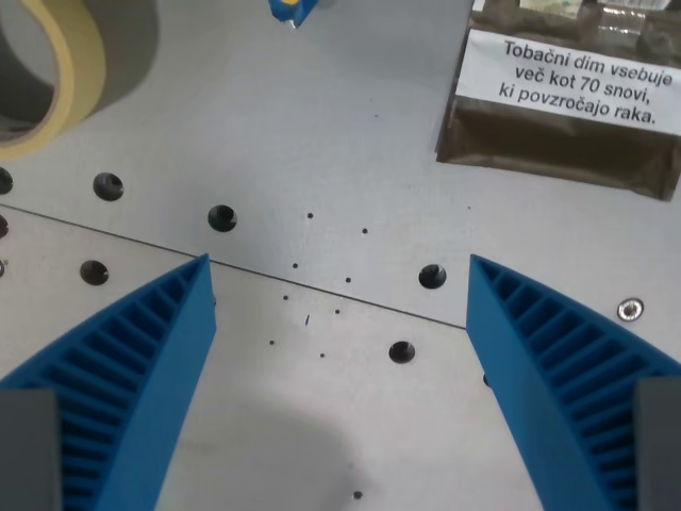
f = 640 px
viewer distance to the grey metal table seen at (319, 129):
37.9 centimetres
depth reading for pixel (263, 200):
39.8 centimetres
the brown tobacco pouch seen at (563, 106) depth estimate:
37.0 centimetres
